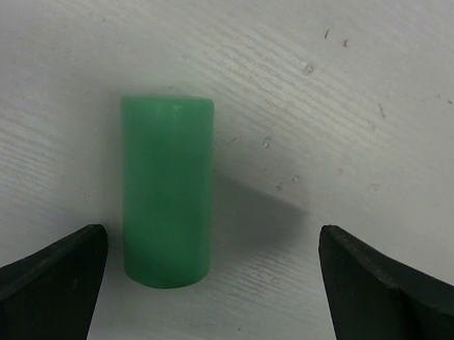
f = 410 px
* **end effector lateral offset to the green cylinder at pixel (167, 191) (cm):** left: 1.2
